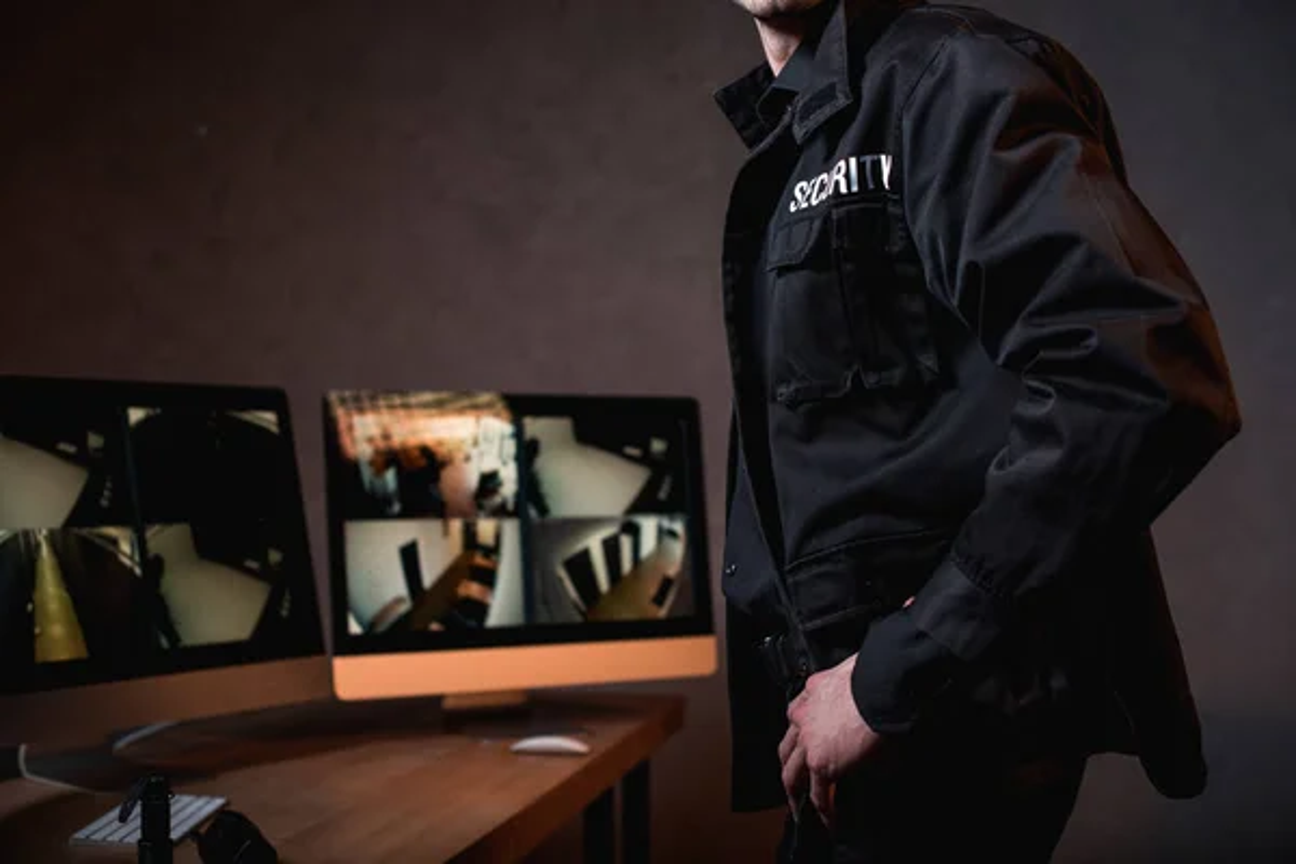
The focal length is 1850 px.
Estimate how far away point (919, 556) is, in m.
1.85
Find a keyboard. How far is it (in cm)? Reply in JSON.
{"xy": [130, 828], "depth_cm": 210.0}
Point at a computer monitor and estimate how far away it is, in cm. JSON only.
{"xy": [515, 543], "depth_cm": 281.6}
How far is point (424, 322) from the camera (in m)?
3.44
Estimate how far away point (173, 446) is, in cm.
254.2
